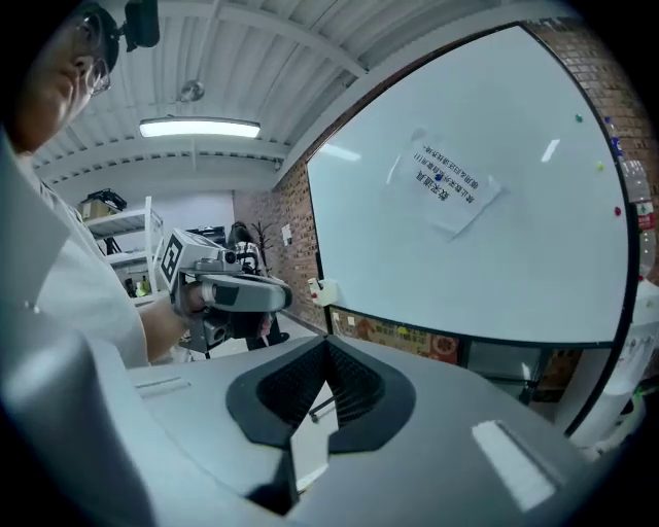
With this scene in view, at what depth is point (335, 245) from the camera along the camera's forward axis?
0.77 meters

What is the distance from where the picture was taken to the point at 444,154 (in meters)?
0.32

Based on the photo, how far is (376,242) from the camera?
22.42 inches

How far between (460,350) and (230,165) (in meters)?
3.19

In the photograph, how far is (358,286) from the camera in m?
0.68

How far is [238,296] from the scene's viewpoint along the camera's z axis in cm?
14.3

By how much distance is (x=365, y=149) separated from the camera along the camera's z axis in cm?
52.5

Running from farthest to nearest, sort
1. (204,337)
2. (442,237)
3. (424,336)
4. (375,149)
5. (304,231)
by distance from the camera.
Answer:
(304,231)
(424,336)
(375,149)
(442,237)
(204,337)

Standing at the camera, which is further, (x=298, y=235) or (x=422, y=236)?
(x=298, y=235)

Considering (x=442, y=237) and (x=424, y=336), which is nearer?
(x=442, y=237)

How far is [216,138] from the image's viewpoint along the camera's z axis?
4.836 ft

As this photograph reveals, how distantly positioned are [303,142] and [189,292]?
225.9cm

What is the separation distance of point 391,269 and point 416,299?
0.436 feet

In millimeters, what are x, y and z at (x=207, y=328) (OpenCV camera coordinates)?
(-150, 82, 153)

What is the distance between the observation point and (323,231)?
0.82m

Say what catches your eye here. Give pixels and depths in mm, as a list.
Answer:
- paper [446, 187]: 342 mm

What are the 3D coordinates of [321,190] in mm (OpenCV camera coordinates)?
(-44, -381, 785)

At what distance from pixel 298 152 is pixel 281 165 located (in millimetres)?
537
